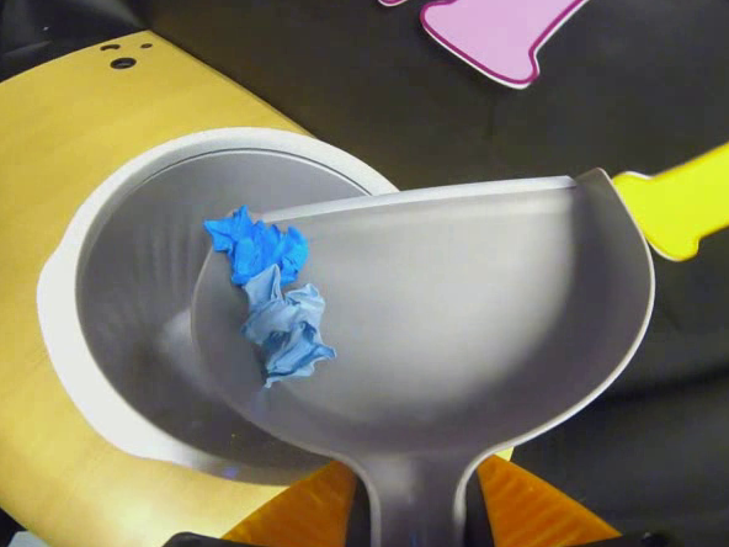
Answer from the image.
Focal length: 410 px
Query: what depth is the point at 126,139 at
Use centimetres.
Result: ~44cm.
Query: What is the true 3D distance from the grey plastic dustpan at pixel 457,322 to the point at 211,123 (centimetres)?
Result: ~53cm.
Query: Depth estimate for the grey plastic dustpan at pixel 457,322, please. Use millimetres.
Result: ~160mm.
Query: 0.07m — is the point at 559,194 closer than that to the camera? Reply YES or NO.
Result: NO.
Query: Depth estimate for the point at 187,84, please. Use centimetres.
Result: ~56cm.
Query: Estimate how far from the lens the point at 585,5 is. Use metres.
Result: ~0.24m.
